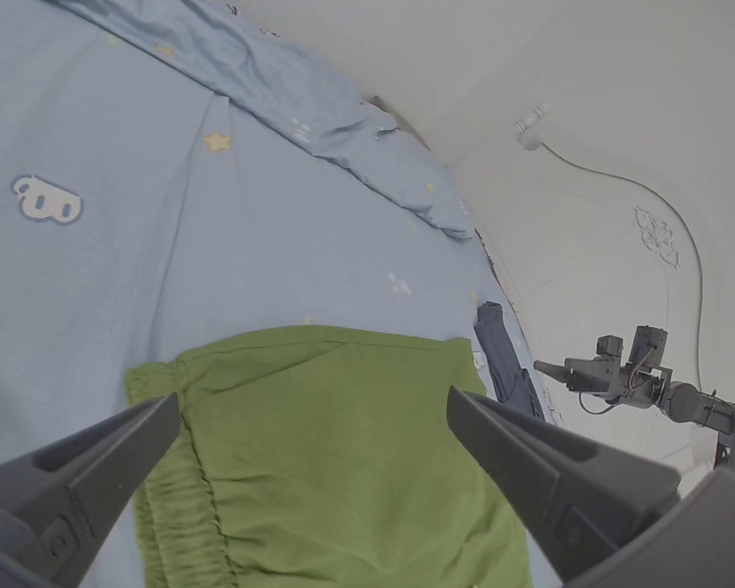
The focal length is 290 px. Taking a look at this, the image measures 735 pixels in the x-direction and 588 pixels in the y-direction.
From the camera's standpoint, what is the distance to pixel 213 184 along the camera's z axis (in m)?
0.234

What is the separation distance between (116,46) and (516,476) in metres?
0.486

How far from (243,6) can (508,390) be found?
5.253 feet

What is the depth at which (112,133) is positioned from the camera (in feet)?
0.532

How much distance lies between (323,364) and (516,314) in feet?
3.146

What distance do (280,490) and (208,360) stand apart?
85mm

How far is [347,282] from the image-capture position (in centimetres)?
32.9

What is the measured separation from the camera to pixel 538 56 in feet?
3.631

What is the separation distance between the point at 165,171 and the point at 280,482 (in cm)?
24.8

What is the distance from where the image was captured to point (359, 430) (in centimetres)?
22.6

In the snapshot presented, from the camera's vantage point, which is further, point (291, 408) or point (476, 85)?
point (476, 85)

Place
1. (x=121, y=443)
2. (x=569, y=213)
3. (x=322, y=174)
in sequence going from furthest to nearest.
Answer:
1. (x=569, y=213)
2. (x=322, y=174)
3. (x=121, y=443)

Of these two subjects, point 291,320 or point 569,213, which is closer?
point 291,320

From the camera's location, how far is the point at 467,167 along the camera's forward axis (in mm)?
1266

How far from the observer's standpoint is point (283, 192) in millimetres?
313

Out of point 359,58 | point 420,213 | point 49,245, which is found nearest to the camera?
point 49,245

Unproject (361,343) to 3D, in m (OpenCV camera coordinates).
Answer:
(-0.005, 0.047, 0.284)

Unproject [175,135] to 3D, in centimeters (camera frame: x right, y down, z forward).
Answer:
(-18.3, -15.2, 21.8)

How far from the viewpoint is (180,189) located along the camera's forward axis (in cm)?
20.1

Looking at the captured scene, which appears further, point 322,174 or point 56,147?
point 322,174

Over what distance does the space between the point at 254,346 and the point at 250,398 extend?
0.112 ft

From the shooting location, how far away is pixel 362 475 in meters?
0.200

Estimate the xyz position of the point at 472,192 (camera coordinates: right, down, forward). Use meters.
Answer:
(0.471, -0.431, 1.230)
